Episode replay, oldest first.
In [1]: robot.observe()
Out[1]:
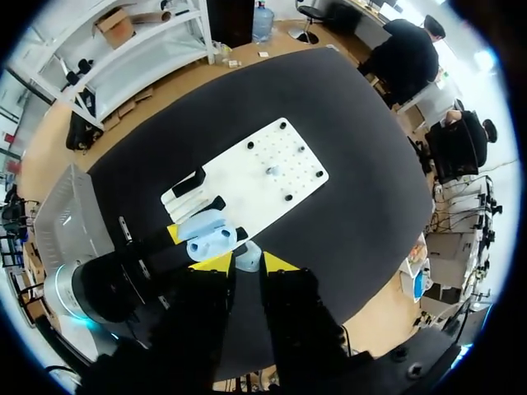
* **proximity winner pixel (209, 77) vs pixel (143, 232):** Pixel (143, 232)
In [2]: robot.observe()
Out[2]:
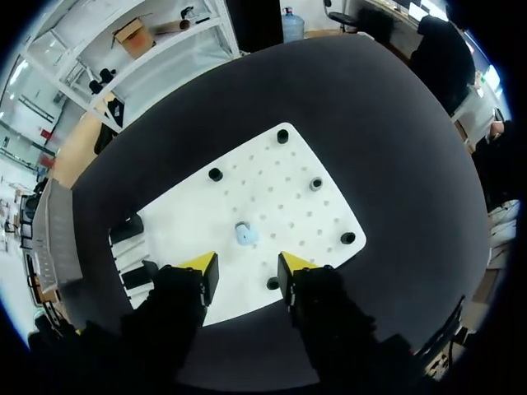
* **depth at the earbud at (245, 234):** 15.3 cm
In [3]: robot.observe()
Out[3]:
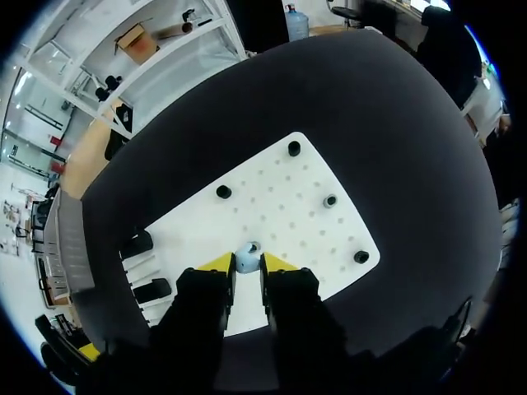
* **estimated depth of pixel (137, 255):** 18.5 cm
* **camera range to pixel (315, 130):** 17.3 cm
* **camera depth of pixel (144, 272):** 17.7 cm
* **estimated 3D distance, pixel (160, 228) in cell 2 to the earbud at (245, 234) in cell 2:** 10.3 cm
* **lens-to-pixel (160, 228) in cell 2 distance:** 17.8 cm
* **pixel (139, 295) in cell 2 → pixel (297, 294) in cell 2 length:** 20.7 cm
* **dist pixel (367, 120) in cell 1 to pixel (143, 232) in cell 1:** 60.1 cm
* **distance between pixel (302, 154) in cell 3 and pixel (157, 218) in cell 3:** 18.6 cm
